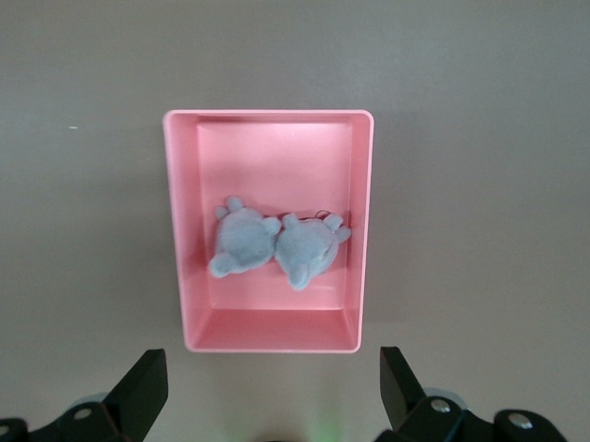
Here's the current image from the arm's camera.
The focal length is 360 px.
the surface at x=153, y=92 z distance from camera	19.6 inches
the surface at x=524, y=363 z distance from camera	24.0 inches
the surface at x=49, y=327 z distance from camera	23.7 inches
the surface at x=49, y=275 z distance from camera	22.6 inches
